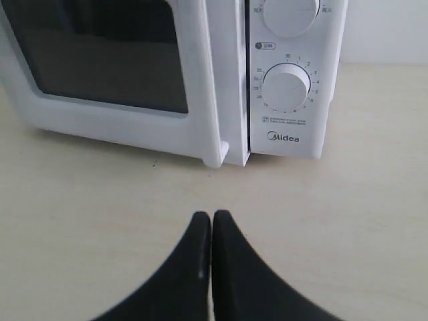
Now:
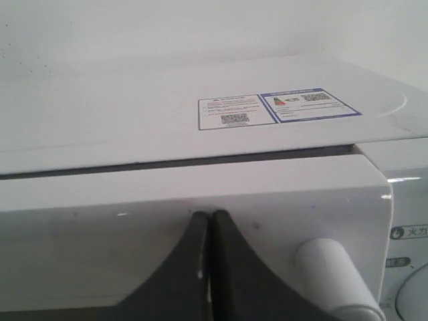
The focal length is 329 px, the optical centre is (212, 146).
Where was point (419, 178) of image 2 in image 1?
out of view
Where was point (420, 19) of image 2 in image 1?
out of view
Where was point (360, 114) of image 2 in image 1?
out of view
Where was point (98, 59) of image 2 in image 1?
out of view
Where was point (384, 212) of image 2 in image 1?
out of view
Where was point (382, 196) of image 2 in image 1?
out of view
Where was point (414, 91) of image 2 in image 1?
out of view
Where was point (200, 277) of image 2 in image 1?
on the gripper
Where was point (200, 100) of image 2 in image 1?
out of view
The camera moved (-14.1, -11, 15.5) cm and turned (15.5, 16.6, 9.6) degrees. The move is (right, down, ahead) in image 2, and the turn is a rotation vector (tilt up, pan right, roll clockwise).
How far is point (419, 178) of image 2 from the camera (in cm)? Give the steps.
In image 1: out of view, so can't triangulate
Depth: about 13.1 cm
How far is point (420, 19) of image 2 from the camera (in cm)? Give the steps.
In image 1: out of view, so can't triangulate
Depth: about 40.3 cm
